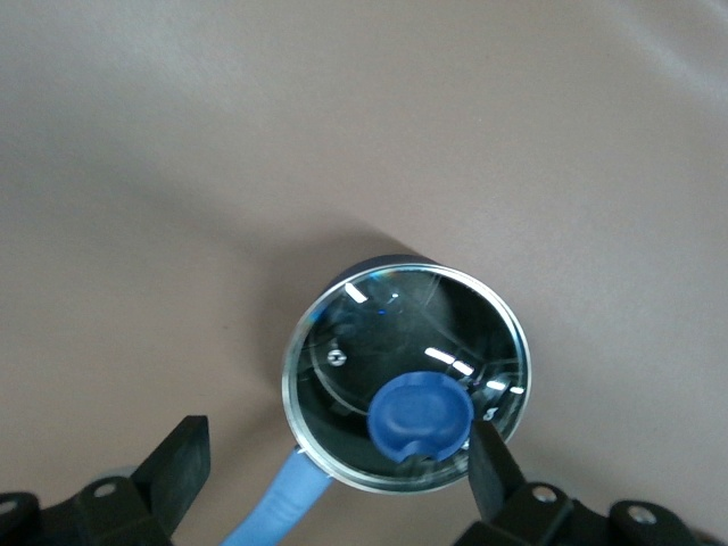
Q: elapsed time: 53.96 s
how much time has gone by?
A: 53.96 s have gone by.
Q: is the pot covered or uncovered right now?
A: covered
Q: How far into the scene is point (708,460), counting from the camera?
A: 42.5 centimetres.
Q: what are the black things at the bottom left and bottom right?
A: gripper fingers
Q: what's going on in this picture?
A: a small pot with a clear lid and blue handle sits on a plain beige surface, with black gripper fingers reaching in from the bottom.
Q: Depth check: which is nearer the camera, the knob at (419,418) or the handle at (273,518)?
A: The knob.
